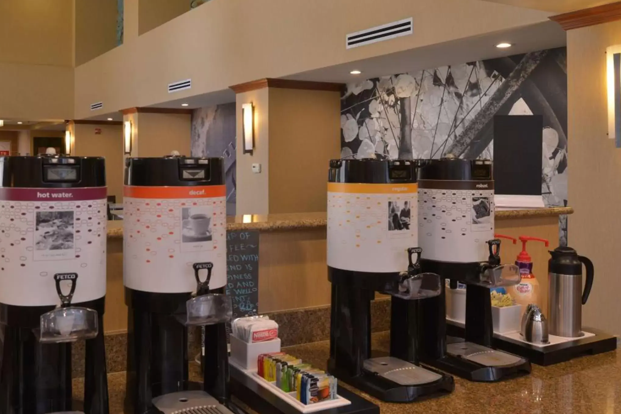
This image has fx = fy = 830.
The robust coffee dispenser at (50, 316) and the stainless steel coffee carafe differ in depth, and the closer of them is the robust coffee dispenser.
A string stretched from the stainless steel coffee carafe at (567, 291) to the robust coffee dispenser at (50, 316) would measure 1.6 m.
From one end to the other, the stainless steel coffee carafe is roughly 0.3 m.
